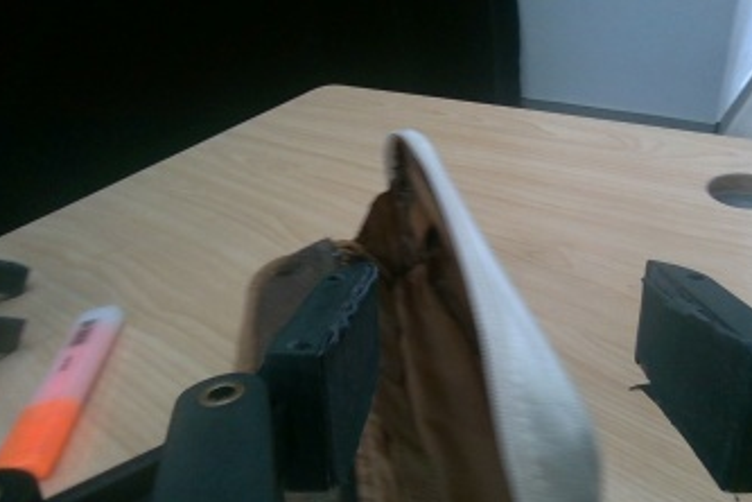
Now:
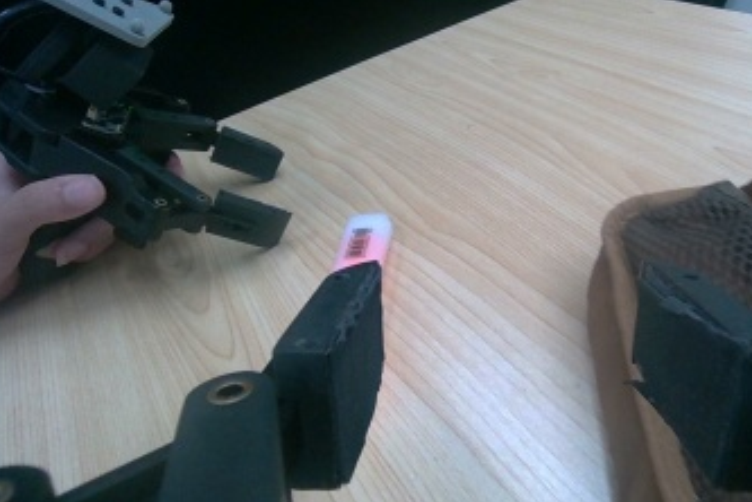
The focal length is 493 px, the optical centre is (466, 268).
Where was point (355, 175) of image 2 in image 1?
[104, 276]
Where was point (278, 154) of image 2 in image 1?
[23, 271]
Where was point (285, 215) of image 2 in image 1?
[18, 323]
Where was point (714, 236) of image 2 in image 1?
[302, 277]
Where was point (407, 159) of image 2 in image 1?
[154, 255]
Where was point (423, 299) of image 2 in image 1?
[140, 367]
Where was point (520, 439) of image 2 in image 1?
hidden
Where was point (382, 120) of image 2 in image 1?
[139, 225]
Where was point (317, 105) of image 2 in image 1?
[81, 219]
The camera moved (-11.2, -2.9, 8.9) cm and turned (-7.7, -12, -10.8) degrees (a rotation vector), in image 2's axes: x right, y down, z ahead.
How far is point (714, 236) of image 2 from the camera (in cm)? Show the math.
In image 1: (302, 277)
Lens distortion: small
Corrected for the turn = (302, 277) rotated by (7.7, 12, 10.8) degrees = (416, 191)
Shift in x = 416 - 714 = -298 px
Pixels from centre = 416 - 466 = -50 px
Depth = (focal length × move right - pixels from centre × move ahead) / shift = (493 × (-11.2) - (-50) × 8.9) / (-298) = (-5521.6 - (-445)) / (-298) = -5076.6 / (-298) = 17.0 cm
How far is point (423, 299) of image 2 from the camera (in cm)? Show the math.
In image 1: (140, 367)
Lens distortion: small
Corrected for the turn = (140, 367) rotated by (7.7, 12, 10.8) degrees = (269, 247)
Shift in x = 269 - 423 = -154 px
Pixels from centre = 269 - 466 = -197 px
Depth = (focal length × move right - pixels from centre × move ahead) / shift = (493 × (-11.2) - (-197) × 8.9) / (-154) = (-5521.6 - (-1753.3)) / (-154) = -3768.3 / (-154) = 24.5 cm
